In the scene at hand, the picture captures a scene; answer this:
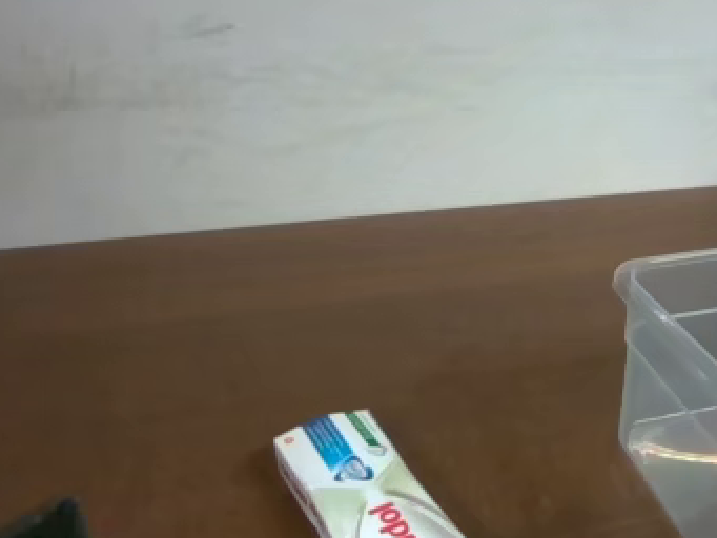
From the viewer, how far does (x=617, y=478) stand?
1.078 feet

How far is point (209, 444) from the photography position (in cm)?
37.4

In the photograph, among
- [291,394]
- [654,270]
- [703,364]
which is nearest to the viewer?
[703,364]

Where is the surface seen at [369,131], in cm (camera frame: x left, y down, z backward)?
(-1.1, -11.9, -59.9)

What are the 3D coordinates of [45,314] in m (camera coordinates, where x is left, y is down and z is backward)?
(0.221, 0.033, -0.508)

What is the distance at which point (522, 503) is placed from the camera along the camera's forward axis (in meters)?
0.320

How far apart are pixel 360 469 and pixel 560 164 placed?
16.59 inches

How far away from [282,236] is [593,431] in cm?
33.1

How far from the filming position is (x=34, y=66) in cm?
54.8

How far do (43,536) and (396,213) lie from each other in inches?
22.05

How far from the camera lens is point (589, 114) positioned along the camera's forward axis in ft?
2.012

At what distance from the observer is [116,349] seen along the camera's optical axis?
0.463 metres

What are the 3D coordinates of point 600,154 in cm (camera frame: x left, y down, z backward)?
(-23.0, -10.9, -63.1)

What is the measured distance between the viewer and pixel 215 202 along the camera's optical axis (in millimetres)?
613

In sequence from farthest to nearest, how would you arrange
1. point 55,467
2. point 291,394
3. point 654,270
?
point 291,394
point 55,467
point 654,270

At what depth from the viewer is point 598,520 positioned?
0.307 metres

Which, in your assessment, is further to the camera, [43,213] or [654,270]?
[43,213]

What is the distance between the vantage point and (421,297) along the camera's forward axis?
496 mm

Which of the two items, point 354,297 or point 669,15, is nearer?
point 354,297

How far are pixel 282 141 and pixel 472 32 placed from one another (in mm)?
184

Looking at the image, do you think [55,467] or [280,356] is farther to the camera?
[280,356]

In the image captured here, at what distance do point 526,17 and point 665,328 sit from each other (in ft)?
1.247

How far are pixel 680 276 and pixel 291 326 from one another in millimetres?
257
